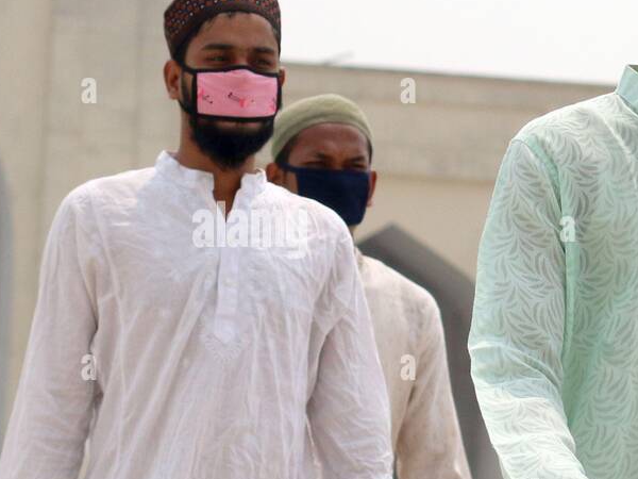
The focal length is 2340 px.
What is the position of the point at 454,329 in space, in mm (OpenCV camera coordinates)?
(1211, 803, 20940)

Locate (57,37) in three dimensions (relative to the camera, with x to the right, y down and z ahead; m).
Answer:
(-1.74, -1.35, 15.62)

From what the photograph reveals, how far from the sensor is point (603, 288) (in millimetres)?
3368

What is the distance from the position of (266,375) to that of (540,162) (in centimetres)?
82

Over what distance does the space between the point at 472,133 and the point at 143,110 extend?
3.64 m

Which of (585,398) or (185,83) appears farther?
(185,83)

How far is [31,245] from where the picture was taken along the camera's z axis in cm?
1549

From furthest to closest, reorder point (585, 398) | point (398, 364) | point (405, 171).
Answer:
1. point (405, 171)
2. point (398, 364)
3. point (585, 398)

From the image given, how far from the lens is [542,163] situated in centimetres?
338

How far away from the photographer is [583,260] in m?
3.38

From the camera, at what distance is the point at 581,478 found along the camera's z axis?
298 cm

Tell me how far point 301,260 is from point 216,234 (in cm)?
16

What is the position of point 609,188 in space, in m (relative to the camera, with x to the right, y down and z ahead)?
(0.42, -0.07, 3.37)

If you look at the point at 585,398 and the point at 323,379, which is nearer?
the point at 585,398

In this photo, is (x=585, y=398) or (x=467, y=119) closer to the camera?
(x=585, y=398)

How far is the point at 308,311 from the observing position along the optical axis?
13.4 feet

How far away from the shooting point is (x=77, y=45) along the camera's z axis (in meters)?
15.6

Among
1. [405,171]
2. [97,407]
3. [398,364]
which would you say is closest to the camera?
[97,407]

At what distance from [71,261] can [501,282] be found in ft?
3.26

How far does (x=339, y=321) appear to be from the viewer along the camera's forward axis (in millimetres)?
4169

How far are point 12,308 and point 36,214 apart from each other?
27.9 inches

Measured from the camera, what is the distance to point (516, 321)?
10.7ft

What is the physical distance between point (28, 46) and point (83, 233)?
1189 centimetres
